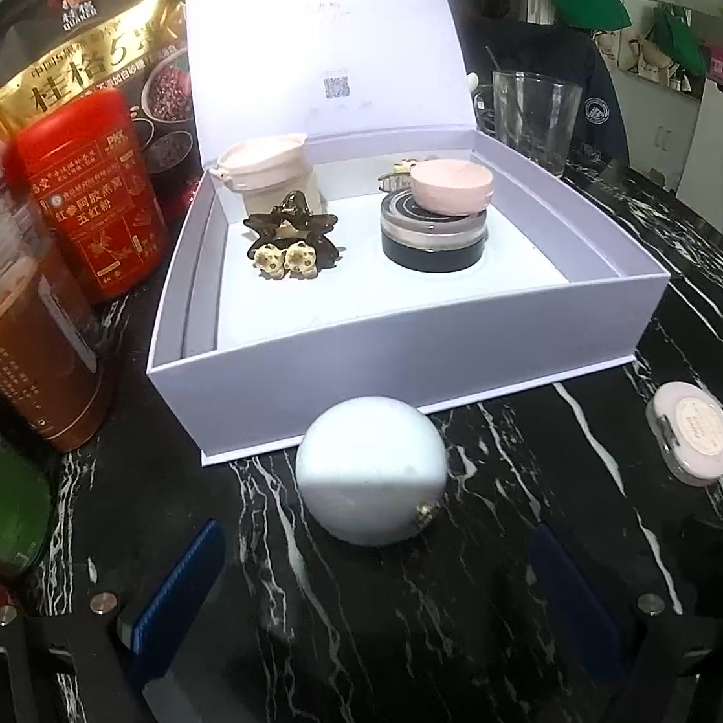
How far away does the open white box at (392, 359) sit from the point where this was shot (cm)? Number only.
14.2
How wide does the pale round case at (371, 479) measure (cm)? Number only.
4.8
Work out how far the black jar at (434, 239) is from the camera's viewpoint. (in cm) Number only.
21.2
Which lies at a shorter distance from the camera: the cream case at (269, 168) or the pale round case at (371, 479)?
pale round case
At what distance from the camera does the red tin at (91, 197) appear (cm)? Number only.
18.0
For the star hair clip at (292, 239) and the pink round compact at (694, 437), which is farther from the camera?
star hair clip
